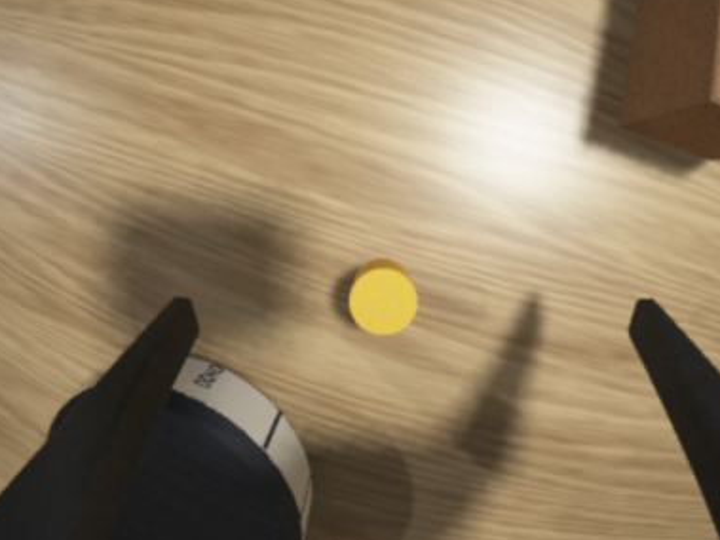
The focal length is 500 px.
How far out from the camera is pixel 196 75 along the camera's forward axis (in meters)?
0.14

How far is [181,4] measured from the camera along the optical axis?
0.14m

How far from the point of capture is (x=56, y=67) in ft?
0.48

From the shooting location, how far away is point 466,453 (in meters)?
0.16

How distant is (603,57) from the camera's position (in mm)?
138

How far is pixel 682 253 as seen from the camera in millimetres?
146

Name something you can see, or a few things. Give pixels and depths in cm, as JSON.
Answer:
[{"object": "cap", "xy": [382, 297], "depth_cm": 13.0}, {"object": "can", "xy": [209, 497], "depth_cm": 12.6}]

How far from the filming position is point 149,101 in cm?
14.6

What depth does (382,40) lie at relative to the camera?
140 mm
